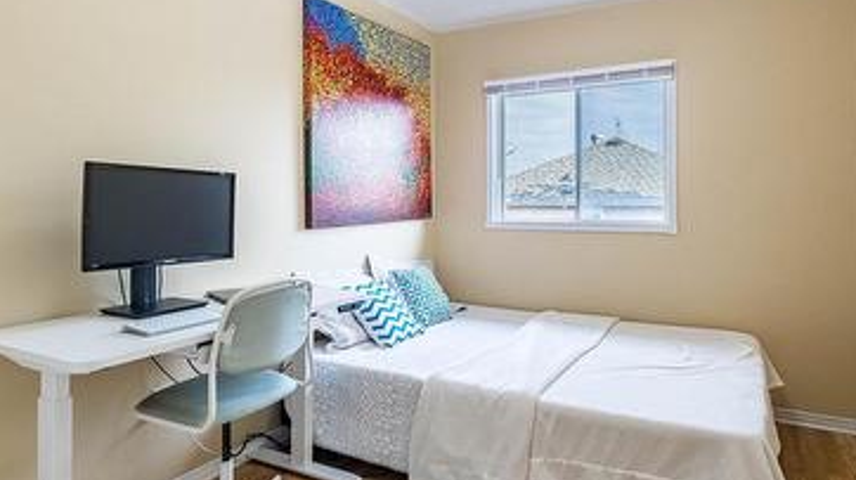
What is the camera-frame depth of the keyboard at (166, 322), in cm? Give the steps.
Edges: (123, 331), (222, 308)
Physical span across the view: about 33.6 cm
Span in the image = sqrt((222 - 123)^2 + (331 - 308)^2) = 102 px
Focal length: about 560 px
Distance = focal length * physical span / span in the image = 560 * 33.6 / 102 = 184.5 cm
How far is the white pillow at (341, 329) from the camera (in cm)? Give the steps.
Edges: (314, 330), (365, 330)
Physical span across the view: about 25.2 cm
Span in the image = 365 - 314 = 51 px
Distance = focal length * physical span / span in the image = 560 * 25.2 / 51 = 276.7 cm
